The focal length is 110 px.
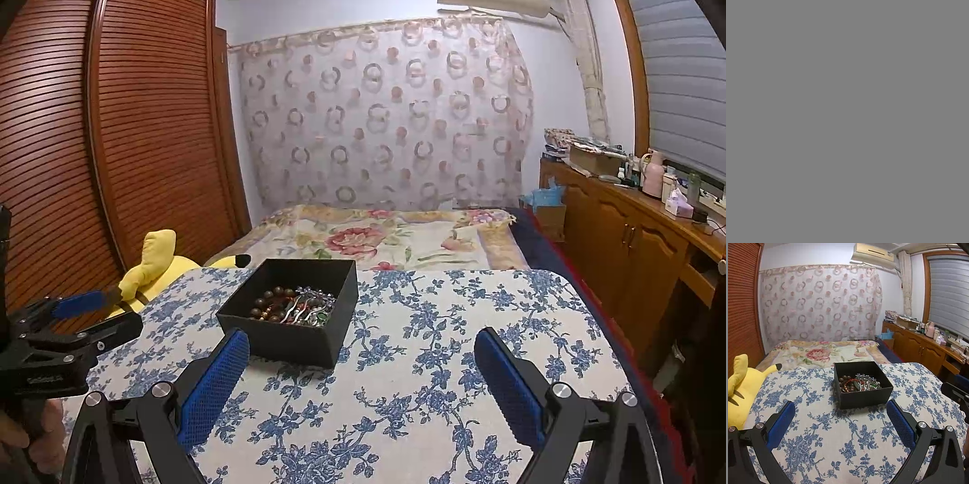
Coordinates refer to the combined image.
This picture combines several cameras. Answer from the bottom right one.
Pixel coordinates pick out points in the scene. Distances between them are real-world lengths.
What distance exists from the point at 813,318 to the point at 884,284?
1.60 meters

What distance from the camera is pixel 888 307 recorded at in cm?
210.9

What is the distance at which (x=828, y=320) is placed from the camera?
1983mm

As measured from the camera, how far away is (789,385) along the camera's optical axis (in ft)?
1.02

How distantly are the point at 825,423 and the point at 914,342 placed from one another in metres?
1.69

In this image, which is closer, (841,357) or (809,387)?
(809,387)

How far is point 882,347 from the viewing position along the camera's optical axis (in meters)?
1.41

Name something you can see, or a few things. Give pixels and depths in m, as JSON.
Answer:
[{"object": "blue-floral tabletop", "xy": [841, 437], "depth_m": 0.189}]

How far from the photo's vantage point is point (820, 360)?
1.03 meters

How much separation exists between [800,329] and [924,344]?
205.2 cm

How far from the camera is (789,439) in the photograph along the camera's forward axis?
0.547 feet

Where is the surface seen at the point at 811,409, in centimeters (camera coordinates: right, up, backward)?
(-8.7, -10.9, -24.5)

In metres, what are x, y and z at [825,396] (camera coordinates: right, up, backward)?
(-0.062, -0.086, -0.289)

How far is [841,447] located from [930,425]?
22.7 cm

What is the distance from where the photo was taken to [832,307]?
1.89 m

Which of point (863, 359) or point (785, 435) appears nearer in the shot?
point (785, 435)

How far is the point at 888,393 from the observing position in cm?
25.6
